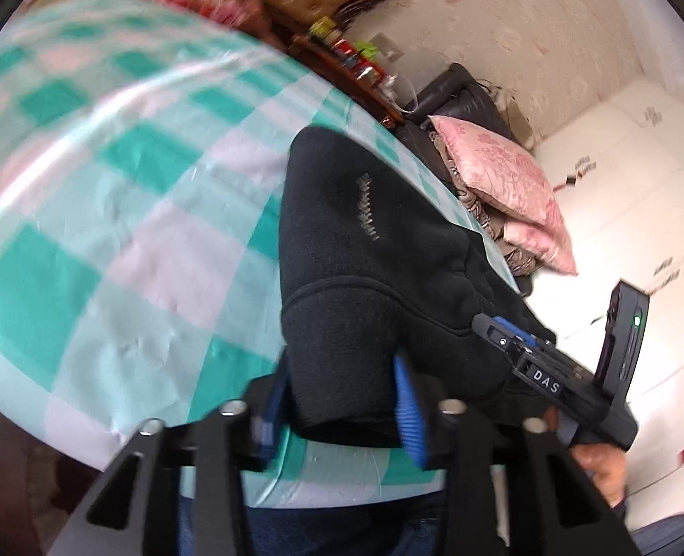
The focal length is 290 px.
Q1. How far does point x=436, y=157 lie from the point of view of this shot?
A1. About 92.2 cm from the camera.

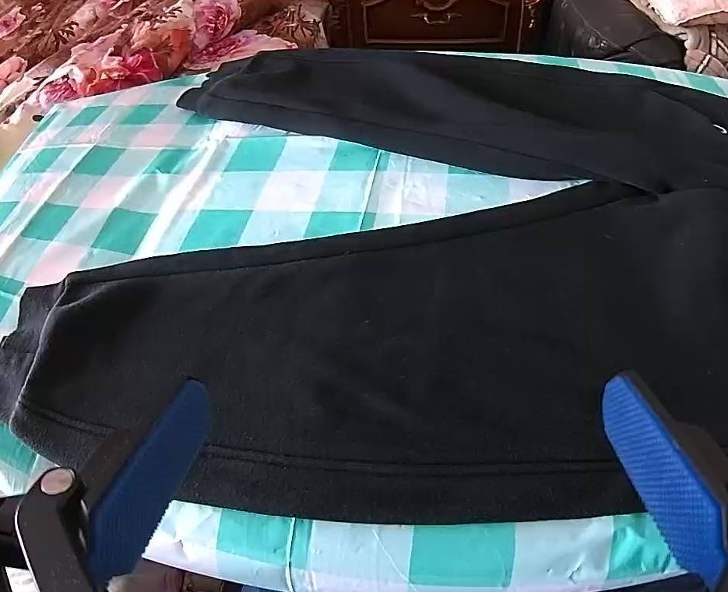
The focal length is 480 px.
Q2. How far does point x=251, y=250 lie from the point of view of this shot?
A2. About 38.5 cm from the camera.

